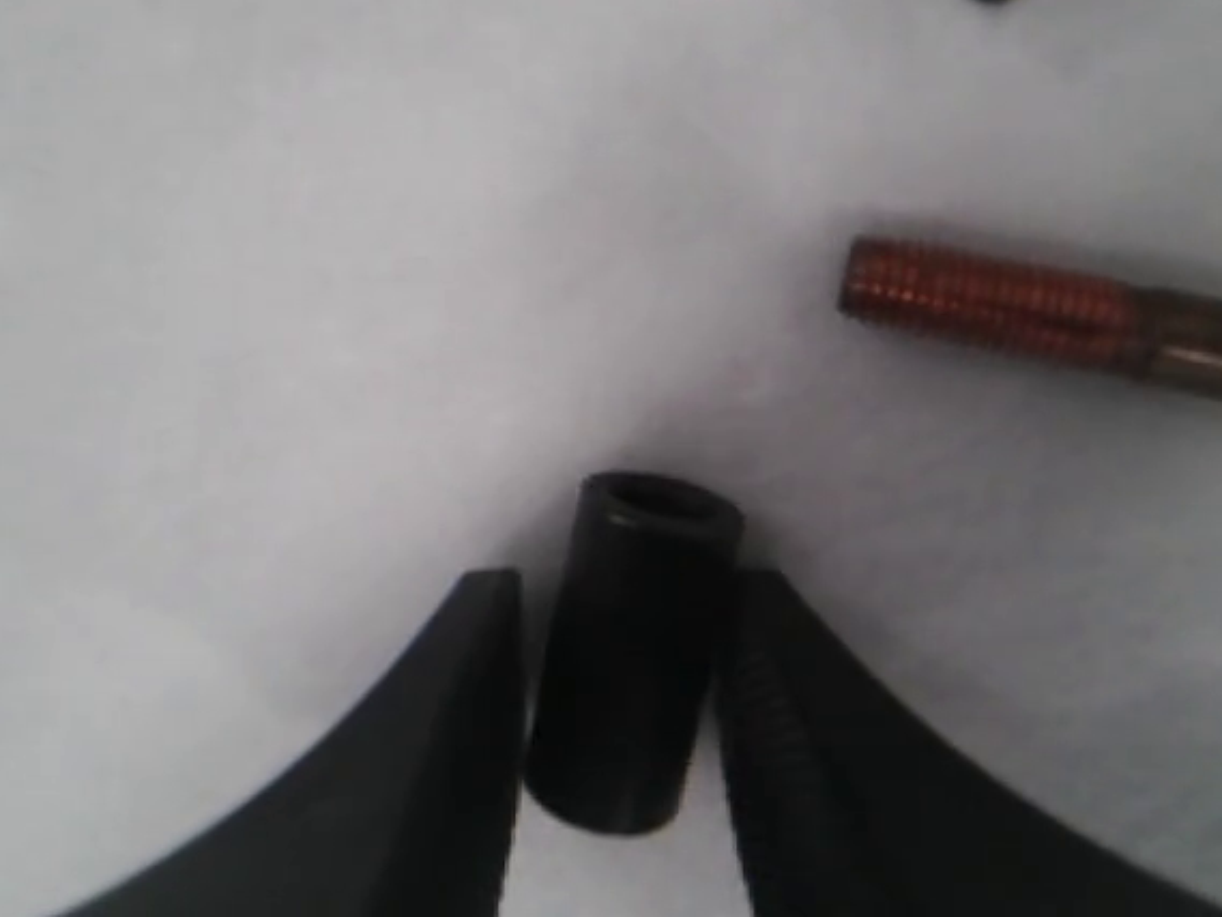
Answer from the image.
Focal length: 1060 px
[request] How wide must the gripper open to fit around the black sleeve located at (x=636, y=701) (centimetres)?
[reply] About 1.7 centimetres.
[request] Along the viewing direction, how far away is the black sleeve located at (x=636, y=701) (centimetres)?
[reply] About 10.7 centimetres.
